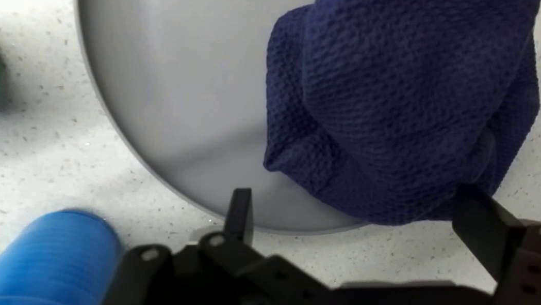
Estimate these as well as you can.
The range offset of pixel [437, 268] beyond pixel [117, 220] is 41mm.
The range offset of pixel [396, 228] beyond pixel [394, 32] is 147mm.
The range offset of pixel [93, 198] beyond pixel [365, 93] is 107mm.
The camera's distance to pixel [20, 148] comes out to 234mm.
A string stretched from pixel [396, 228] to pixel [365, 93] would measure 170mm.
